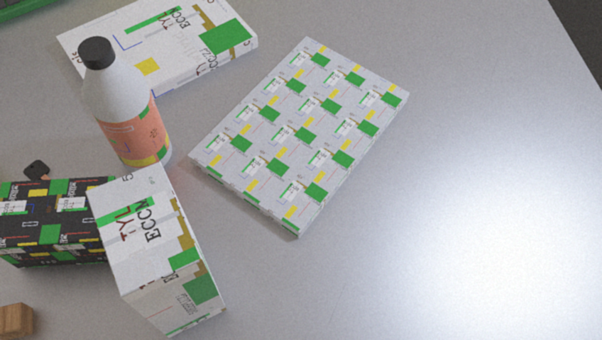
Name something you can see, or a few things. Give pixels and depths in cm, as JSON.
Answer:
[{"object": "book", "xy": [167, 39], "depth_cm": 65.6}, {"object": "box", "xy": [50, 222], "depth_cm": 47.7}]

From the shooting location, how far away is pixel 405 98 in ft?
2.041

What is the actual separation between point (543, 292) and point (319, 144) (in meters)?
0.294

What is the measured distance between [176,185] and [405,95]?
0.307 metres

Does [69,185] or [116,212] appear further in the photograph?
[69,185]

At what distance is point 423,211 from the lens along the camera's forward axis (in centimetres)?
56.1

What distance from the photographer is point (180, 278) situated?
37.3 centimetres

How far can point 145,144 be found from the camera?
532 mm

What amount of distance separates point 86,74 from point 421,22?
474 mm

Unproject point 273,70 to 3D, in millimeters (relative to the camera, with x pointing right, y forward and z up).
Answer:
(-36, 637, 131)

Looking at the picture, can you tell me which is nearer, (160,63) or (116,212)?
(116,212)

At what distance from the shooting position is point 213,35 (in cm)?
66.1

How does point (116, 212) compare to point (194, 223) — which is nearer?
point (116, 212)

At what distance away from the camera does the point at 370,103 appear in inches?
24.18

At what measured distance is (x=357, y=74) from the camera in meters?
0.637

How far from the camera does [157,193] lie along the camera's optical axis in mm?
388

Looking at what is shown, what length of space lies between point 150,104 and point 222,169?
111mm

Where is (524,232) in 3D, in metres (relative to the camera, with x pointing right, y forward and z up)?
(0.255, 0.551, -0.072)
